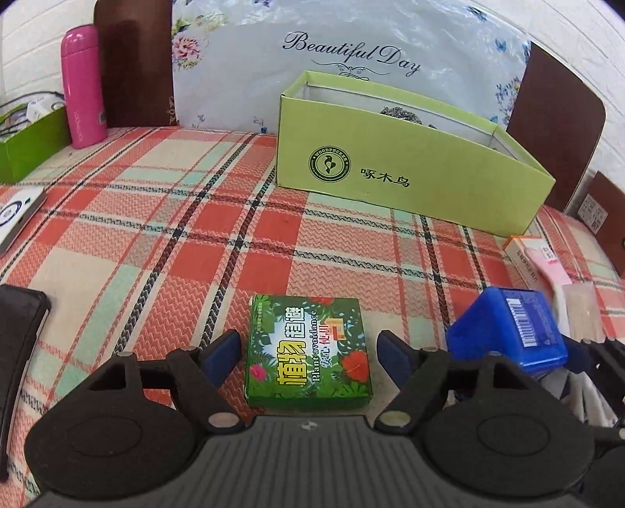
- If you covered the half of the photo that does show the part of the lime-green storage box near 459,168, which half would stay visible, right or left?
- left
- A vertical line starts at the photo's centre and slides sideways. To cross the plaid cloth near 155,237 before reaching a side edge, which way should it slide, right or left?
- left
